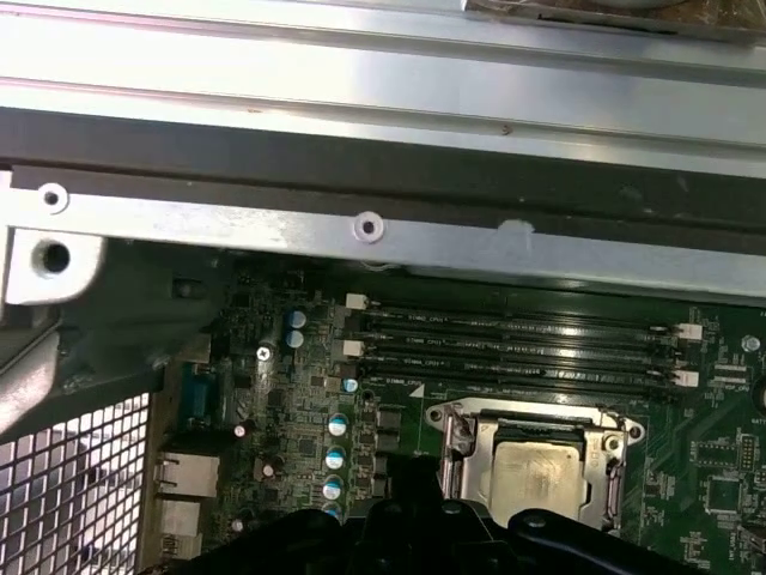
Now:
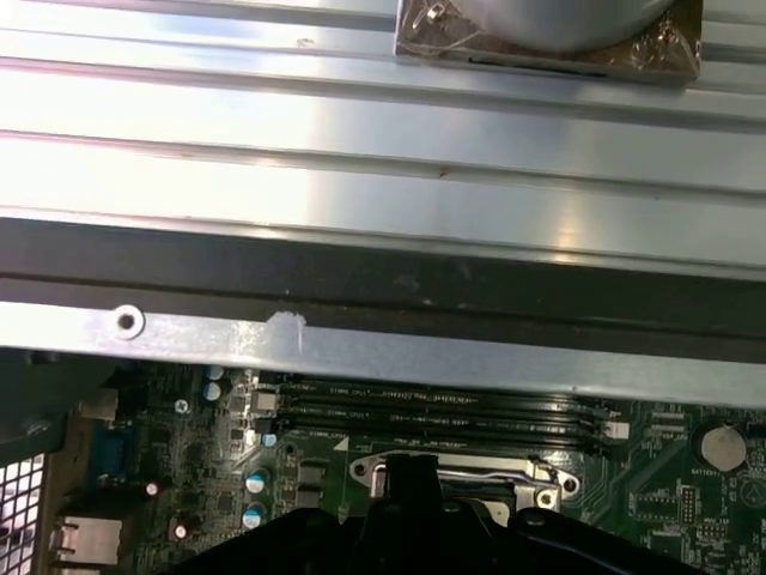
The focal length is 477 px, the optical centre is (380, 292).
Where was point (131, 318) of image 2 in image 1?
[372, 223]
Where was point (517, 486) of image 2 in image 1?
[587, 432]
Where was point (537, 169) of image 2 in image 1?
[603, 128]
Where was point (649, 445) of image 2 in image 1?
[711, 395]
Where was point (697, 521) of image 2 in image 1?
[755, 468]
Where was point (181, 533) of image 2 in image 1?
[268, 472]
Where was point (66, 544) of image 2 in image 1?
[168, 478]
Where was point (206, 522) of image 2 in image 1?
[288, 464]
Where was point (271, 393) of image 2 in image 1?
[356, 340]
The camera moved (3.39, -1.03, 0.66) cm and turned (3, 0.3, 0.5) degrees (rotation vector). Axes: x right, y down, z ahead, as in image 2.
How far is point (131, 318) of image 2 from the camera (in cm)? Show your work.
Match in image 1: (372, 223)
Lens distortion: small
Without the rotation = (372, 223) rotated by (-3, -0.3, -0.5) degrees = (369, 248)
Disparity in x = 369 - 131 = 238 px
Pixels from centre = 369 - 380 = -11 px
Depth = (focal length * move right - pixels from centre * move ahead) / disparity = (477 * 3.39 - (-11) * 0.66) / 238 = (1617.03 - (-7.26)) / 238 = 1624.29 / 238 = 6.8 cm
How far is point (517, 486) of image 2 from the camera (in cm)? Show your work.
Match in image 1: (587, 432)
Lens distortion: small
Without the rotation = (587, 432) rotated by (-3, -0.3, -0.5) degrees = (589, 457)
Disparity in x = 589 - 517 = 72 px
Pixels from centre = 589 - 380 = 209 px
Depth = (focal length * move right - pixels from centre * move ahead) / disparity = (477 * 3.39 - 209 * 0.66) / 72 = (1617.03 - 137.94) / 72 = 1479.09 / 72 = 20.5 cm
